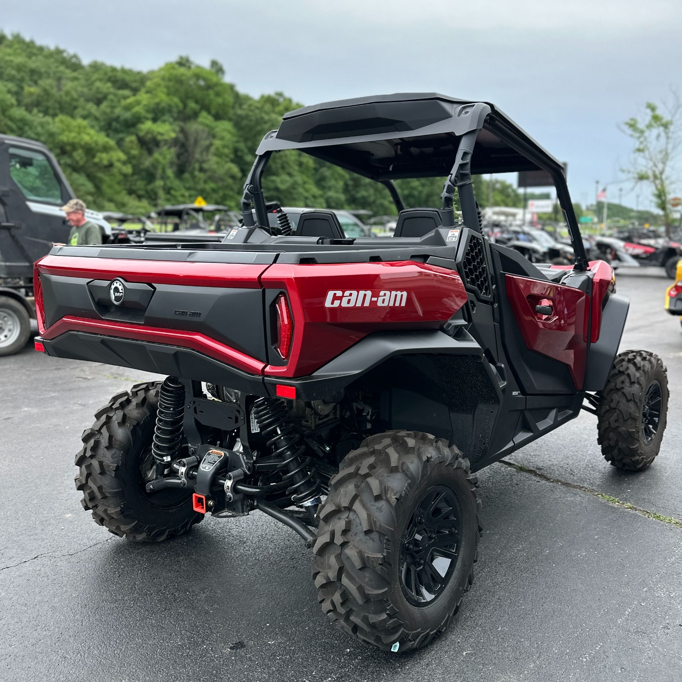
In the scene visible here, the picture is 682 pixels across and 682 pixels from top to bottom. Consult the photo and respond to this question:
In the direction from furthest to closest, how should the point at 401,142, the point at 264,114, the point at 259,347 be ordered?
the point at 264,114, the point at 401,142, the point at 259,347

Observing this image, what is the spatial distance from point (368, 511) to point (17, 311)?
786cm

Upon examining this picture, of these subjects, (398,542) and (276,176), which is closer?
(398,542)

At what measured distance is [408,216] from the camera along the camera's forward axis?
339 centimetres

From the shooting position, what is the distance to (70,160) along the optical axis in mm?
50719

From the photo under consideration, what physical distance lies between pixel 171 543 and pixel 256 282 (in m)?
1.90

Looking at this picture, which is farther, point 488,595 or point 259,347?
point 488,595

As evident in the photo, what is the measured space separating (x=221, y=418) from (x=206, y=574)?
917 mm

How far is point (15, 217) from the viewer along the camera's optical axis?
9086 millimetres

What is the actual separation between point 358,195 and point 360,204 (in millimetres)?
2233

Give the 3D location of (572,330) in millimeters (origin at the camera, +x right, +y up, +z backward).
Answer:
(1264, 59, -3785)

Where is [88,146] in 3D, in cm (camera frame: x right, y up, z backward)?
(-1832, 1409, -5038)

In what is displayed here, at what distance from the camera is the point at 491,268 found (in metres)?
3.11

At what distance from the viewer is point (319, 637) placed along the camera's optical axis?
9.08ft

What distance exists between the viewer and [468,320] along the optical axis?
2.87 meters

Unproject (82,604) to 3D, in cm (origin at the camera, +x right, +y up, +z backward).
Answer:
(-113, -115, -304)

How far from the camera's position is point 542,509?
405cm

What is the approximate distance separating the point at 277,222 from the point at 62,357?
64.4 inches

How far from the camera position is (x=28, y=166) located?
9336mm

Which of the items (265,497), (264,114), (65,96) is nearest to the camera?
(265,497)

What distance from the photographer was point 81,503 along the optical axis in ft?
12.7

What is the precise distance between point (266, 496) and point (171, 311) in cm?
100

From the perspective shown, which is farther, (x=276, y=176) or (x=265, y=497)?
(x=276, y=176)
